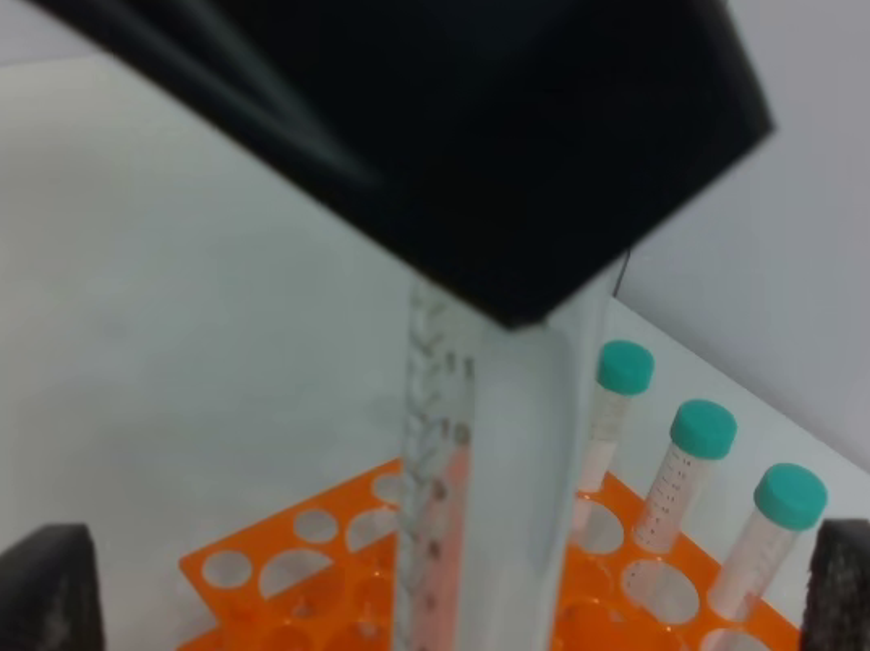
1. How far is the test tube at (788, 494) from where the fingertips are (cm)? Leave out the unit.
25
